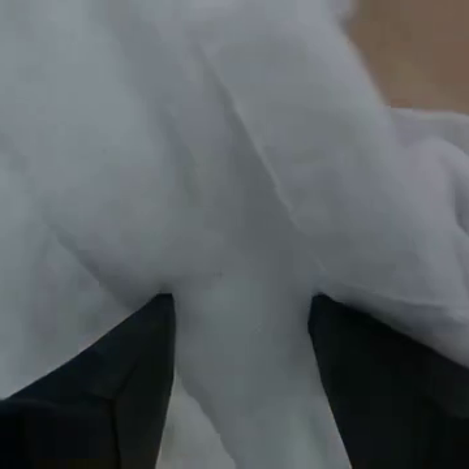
Q1. How much lateral travel brings the tool tip in line with the cloth at (x=115, y=151)? Reply in plain English.
A1. Compared with the fingertips, the cloth at (x=115, y=151) sits off to the side by 3.5cm left.

Q2. Vertically, in the tool's frame, how far is it from the tool tip's line to the cloth at (x=115, y=151)? Reply in plain English.
A2. In the tool frame, the up-or-down offset from the tool line to the cloth at (x=115, y=151) is 3.7cm up.

Q3. How far is the cloth at (x=115, y=151) beyond where the jaws currently end, along the gripper axis? Reply in plain English.
A3. The approach depth from the fingertips to the cloth at (x=115, y=151) is about 1.8cm.

